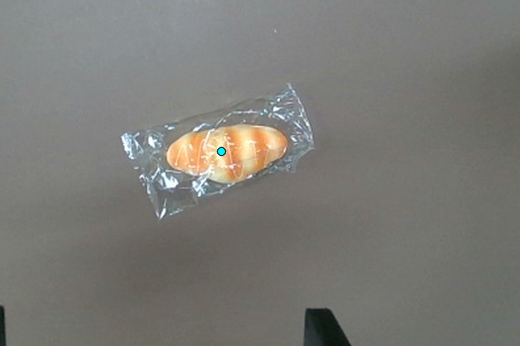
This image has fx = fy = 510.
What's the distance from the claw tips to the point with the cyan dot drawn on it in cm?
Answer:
39.4
